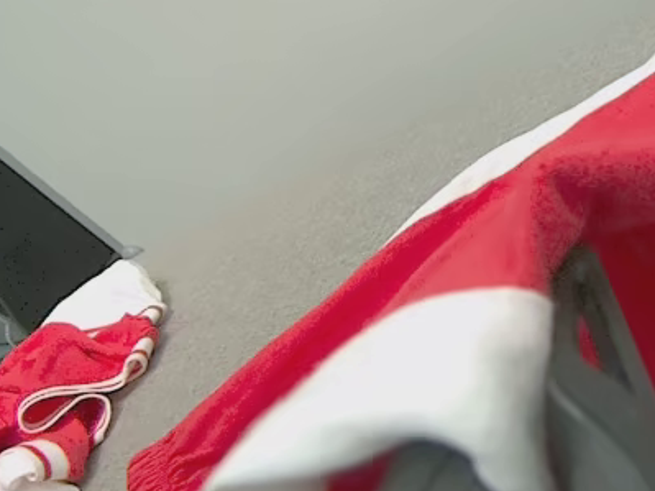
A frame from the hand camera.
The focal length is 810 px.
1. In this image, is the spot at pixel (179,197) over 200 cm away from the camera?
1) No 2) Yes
1) No
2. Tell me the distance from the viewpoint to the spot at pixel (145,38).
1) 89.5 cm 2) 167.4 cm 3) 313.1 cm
1) 89.5 cm
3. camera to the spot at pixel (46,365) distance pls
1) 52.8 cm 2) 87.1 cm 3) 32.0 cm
1) 52.8 cm
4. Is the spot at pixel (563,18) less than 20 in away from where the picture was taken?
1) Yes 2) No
2) No
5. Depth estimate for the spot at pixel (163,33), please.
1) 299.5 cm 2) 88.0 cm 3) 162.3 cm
2) 88.0 cm
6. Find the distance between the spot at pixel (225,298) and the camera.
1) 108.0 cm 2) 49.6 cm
2) 49.6 cm
